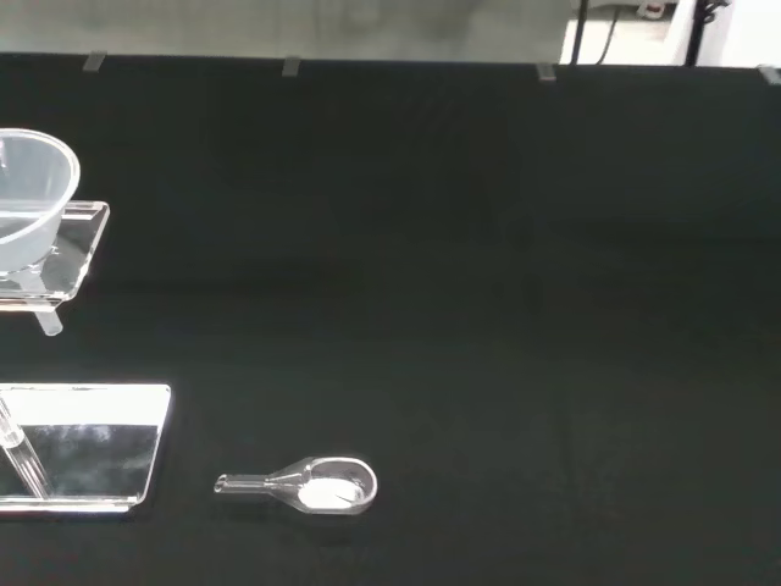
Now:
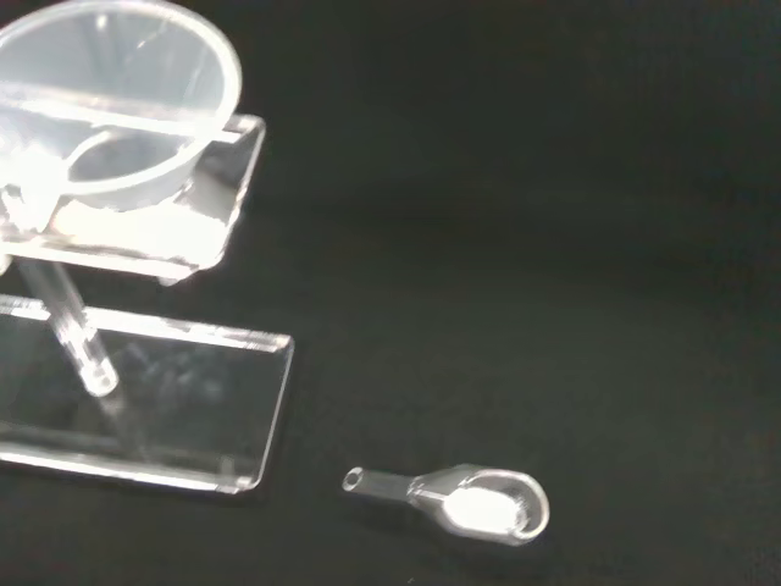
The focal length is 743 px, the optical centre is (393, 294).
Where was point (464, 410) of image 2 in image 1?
[313, 422]
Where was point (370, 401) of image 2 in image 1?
[236, 424]
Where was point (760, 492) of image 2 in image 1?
[546, 451]
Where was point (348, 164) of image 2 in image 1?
[214, 248]
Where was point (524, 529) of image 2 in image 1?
[361, 500]
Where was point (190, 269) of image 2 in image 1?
[56, 302]
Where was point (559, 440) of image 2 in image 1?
[389, 433]
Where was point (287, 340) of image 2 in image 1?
[165, 387]
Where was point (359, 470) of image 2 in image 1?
[225, 476]
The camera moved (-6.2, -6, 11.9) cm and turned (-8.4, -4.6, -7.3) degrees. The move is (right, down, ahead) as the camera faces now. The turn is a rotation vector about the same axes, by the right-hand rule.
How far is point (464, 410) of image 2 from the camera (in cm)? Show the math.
In image 1: (313, 422)
Lens distortion: small
With the camera's turn undone = (313, 422) rotated by (8.4, 4.6, 7.3) degrees = (365, 304)
Parallax in y = 304 − 410 = -106 px
Pixels from centre = 304 − 294 = 10 px
Depth = (focal length × move down − pixels from centre × move ahead) ÷ parallax = (743 × (-6) − 10 × 11.9) ÷ (-106) = (-4458 − 119) ÷ (-106) = -4577 ÷ (-106) = 43.2 cm
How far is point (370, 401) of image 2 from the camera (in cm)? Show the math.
In image 1: (236, 424)
Lens distortion: small
With the camera's turn undone = (236, 424) rotated by (8.4, 4.6, 7.3) degrees = (291, 296)
Parallax in y = 296 − 401 = -105 px
Pixels from centre = 296 − 294 = 2 px
Depth = (focal length × move down − pixels from centre × move ahead) ÷ parallax = (743 × (-6) − 2 × 11.9) ÷ (-105) = (-4458 − 23.8) ÷ (-105) = -4481.8 ÷ (-105) = 42.7 cm
